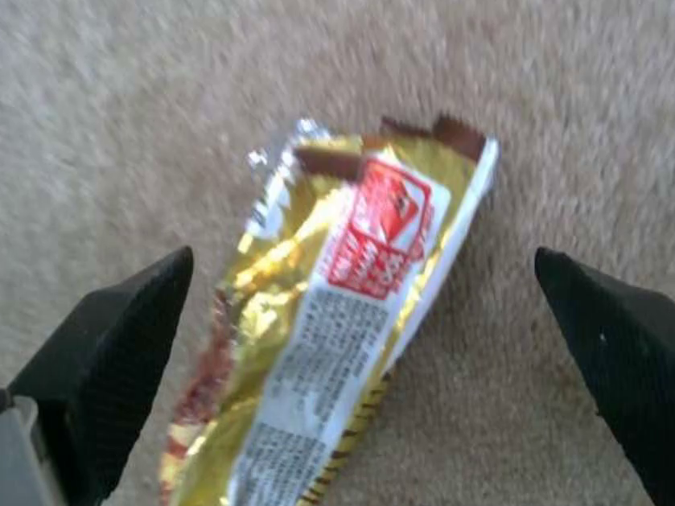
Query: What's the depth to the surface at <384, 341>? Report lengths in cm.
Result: 11.9 centimetres
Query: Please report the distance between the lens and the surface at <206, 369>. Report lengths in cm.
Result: 12.0 centimetres
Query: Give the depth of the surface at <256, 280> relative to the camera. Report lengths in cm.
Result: 11.6 centimetres
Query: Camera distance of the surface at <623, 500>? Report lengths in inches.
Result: 5.2 inches
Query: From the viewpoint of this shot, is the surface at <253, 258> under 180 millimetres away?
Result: yes
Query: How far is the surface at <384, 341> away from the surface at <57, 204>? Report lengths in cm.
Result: 14.0 centimetres
